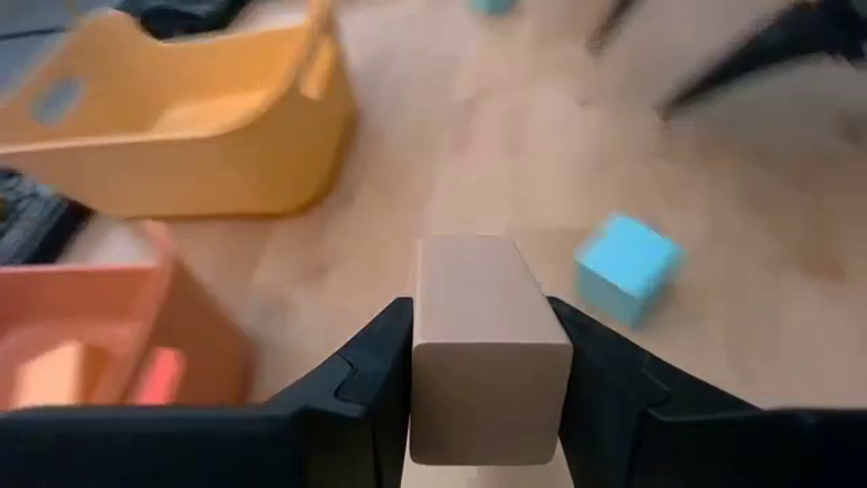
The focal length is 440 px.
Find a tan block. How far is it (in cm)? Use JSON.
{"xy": [492, 346], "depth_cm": 7.8}
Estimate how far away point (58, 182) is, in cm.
25.4
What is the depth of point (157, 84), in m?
0.338
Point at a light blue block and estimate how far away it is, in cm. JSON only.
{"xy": [630, 259], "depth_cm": 17.1}
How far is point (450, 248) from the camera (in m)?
0.124
